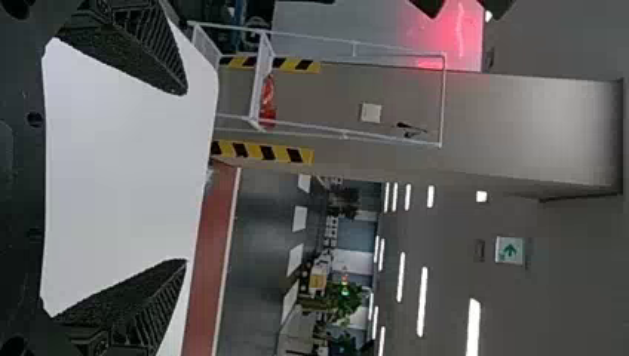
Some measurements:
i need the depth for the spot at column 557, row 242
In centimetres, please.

247.1 centimetres

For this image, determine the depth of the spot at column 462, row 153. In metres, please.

2.063 metres

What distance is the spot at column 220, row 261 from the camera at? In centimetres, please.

285.6 centimetres

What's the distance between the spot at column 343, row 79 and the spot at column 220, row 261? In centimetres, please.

188.1 centimetres

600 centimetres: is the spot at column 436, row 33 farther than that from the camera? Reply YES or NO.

NO

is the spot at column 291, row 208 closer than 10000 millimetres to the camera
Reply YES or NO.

YES

